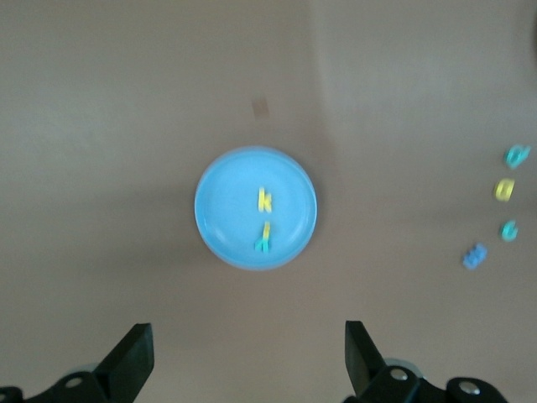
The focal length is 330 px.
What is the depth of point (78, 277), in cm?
58.6
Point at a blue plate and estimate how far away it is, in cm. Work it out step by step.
Location: (226, 201)
Edges: (194, 208), (317, 208)
Size in the image = 317 − 194 = 123 px
Real size ≈ 20.0 cm
Distance = focal length × real size / size in the image = 330 × 20.0 / 123 = 53.7 cm
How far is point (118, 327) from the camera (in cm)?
60.4
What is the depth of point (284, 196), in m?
0.539
